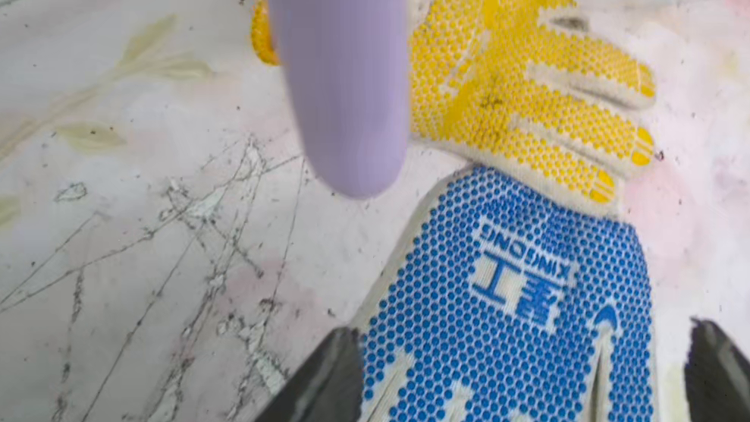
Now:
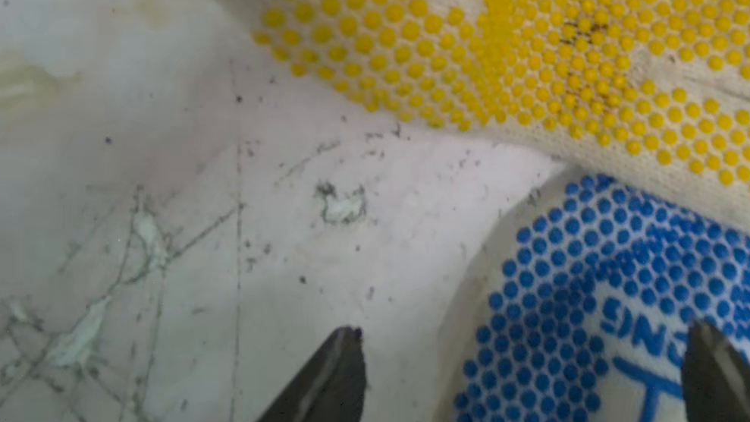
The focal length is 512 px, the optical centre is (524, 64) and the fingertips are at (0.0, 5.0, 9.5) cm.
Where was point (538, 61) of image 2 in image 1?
[468, 113]
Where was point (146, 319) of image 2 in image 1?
[246, 200]
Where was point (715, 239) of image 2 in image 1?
[538, 202]
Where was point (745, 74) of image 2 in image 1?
[559, 131]
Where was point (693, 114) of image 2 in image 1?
[535, 144]
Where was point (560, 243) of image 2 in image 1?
[465, 195]
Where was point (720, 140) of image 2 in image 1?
[545, 156]
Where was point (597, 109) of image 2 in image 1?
[493, 138]
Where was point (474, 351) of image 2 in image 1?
[417, 239]
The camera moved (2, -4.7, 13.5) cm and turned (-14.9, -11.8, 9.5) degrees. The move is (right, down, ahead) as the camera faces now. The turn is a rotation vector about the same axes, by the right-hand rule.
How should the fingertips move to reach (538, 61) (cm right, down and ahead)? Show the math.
In image 1: (468, 113)
Lens distortion: small, but non-square pixels can throw off triangulation
Depth ≈ 12.1 cm
Right of the camera = (x − centre x) × depth ÷ focal length = (538 − 524) × 12.1 ÷ 512 = 0.3 cm
Down from the camera = (y − centre y) × depth ÷ focal length = (61 − 64) × 12.1 ÷ 512 = -0.1 cm
Offset = (right, down, depth) − fingertips = (0.3, -0.1, 12.1) − (0.0, 5.0, 9.5) = (0.3, -5.1, 2.6) cm
Would closing now pinch that exact spot? no
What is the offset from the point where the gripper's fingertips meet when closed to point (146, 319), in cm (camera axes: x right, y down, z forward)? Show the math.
In image 1: (246, 200)
Lens distortion: small
Corrected for the turn = (246, 200) rotated by (14.9, 11.8, -9.5) degrees = (391, 89)
Parallax in x = 391 − 146 = 245 px
Pixels from centre = 391 − 524 = -133 px
Depth = (focal length × move right − pixels from centre × move ahead) ÷ parallax = (512 × 2 − (-133) × 13.5) ÷ 245 = (1024 − (-1795.5)) ÷ 245 = 2819.5 ÷ 245 = 11.5 cm
Right of the camera ≈ -8.5 cm
Down from the camera ≈ 5.4 cm
Offset = (right, down, depth) − fingertips = (-8.5, 5.4, 11.5) − (0.0, 5.0, 9.5) = (-8.5, 0.4, 2.0) cm
Would closing now pinch that exact spot? no
